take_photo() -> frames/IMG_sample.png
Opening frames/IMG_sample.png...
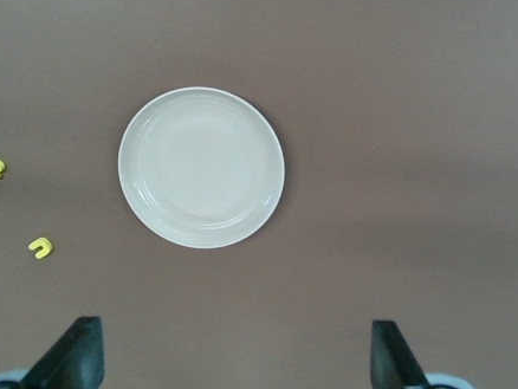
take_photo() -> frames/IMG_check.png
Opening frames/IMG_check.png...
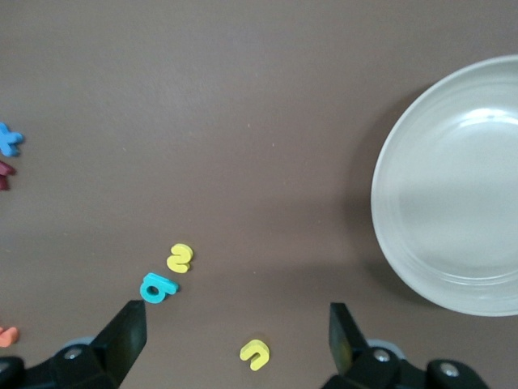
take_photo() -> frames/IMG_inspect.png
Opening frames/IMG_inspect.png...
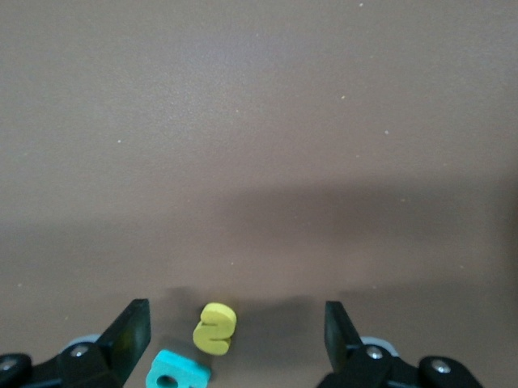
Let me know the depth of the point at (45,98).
The camera is 16.1 cm from the point at (45,98).

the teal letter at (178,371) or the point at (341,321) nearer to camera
It's the point at (341,321).

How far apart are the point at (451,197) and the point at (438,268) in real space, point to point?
Approximately 3.6 cm.

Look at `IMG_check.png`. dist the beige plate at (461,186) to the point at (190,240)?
Somewhere around 23.8 cm.

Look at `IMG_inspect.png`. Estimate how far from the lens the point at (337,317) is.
The camera is 13.0 cm from the point at (337,317).

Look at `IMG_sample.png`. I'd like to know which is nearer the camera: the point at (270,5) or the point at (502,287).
It looks like the point at (270,5) is nearer.

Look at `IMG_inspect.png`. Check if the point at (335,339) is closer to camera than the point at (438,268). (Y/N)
Y

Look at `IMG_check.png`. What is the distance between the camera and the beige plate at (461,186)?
Maybe 25.7 cm.

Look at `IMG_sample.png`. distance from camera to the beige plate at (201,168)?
About 56.5 cm from the camera.

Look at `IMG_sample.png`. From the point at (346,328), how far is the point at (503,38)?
Roughly 41.2 cm in a straight line.

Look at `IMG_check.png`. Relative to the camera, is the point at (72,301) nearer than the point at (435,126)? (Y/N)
N

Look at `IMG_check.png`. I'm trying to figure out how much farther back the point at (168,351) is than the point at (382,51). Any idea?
Roughly 5.8 cm farther from the camera.

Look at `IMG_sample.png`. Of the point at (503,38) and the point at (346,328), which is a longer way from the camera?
The point at (346,328) is the farther one.

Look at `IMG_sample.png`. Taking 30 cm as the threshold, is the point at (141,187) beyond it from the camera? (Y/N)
Y

